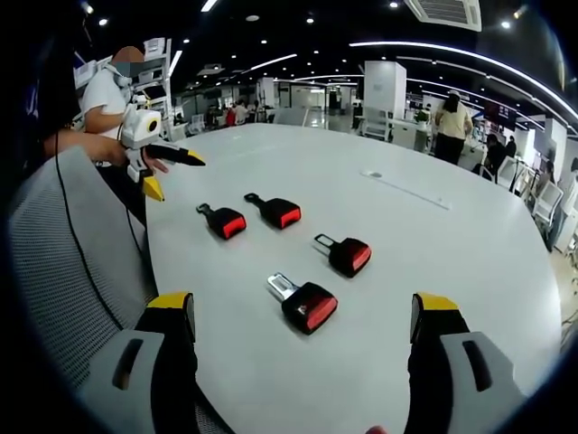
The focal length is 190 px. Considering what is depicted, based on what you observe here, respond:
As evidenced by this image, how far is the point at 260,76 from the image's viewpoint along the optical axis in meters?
5.805

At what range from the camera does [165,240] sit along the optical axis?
0.308m

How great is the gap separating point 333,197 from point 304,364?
363 millimetres

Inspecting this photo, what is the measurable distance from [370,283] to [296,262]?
0.362 ft

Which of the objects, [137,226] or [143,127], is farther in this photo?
[137,226]

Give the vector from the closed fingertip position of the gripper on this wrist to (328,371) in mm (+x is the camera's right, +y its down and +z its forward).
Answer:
(28, 91, 15)

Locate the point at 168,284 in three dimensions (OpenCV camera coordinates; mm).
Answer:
(-188, 101, 224)

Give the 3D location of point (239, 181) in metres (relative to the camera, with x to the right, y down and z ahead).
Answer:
(-0.161, -0.099, 0.529)

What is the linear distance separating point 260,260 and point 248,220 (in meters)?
0.116

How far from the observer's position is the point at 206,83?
5150 mm

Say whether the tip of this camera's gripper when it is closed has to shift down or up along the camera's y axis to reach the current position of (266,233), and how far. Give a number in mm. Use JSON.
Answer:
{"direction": "up", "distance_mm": 30}

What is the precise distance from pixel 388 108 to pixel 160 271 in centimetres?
535.3

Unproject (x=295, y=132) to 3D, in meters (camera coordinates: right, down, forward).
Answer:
(0.001, -0.537, 1.157)

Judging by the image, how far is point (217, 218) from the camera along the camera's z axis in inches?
12.43

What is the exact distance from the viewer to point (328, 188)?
1.596 ft

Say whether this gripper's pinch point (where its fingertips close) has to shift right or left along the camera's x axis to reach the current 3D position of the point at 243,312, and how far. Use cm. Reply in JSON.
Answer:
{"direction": "left", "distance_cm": 6.6}

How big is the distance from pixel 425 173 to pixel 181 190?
2.945ft

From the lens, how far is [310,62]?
4997mm

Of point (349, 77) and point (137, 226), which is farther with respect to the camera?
point (349, 77)

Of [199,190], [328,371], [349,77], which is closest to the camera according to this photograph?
[328,371]

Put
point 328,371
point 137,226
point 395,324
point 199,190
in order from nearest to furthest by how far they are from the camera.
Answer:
point 328,371 → point 395,324 → point 137,226 → point 199,190

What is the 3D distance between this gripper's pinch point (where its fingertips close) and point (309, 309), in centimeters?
6.7

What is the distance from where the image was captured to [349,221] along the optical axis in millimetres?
363

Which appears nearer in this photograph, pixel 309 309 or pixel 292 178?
pixel 309 309

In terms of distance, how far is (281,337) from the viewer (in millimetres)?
176

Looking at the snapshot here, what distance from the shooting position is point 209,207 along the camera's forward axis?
15.89 inches

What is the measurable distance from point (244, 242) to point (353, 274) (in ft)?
0.594
